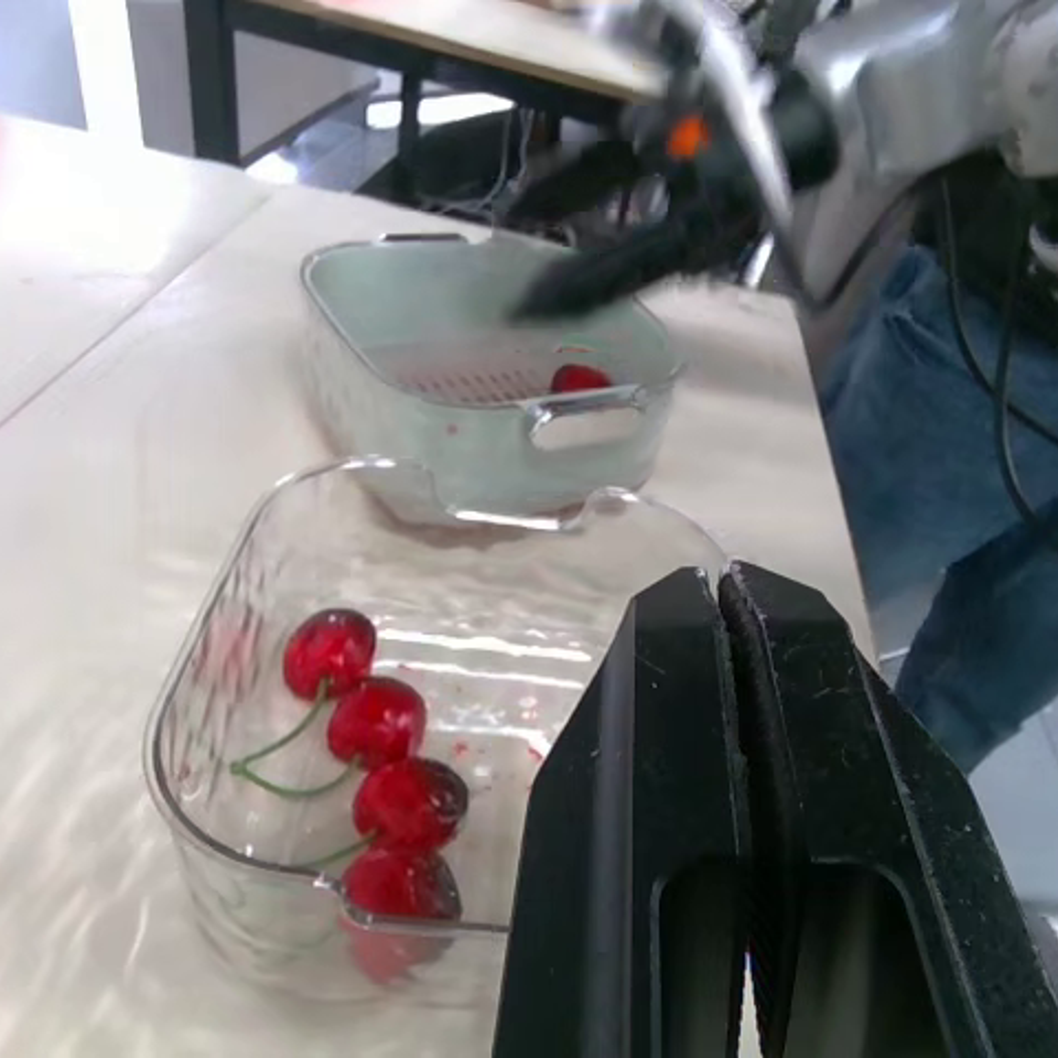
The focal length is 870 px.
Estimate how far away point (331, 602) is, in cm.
32.0
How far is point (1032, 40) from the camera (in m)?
0.298
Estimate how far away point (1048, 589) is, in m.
0.830
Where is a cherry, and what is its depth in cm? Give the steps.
Position in the image: (380, 717)
Edge pixels: (362, 765), (393, 680)
Size in pixels = √((393 - 362)² + (765 - 680)²) = 90 px
Physical size ≈ 2.8 cm
Distance from the camera = focal length × physical size / size in pixels = 870 × 2.8 / 90 = 27.1 cm
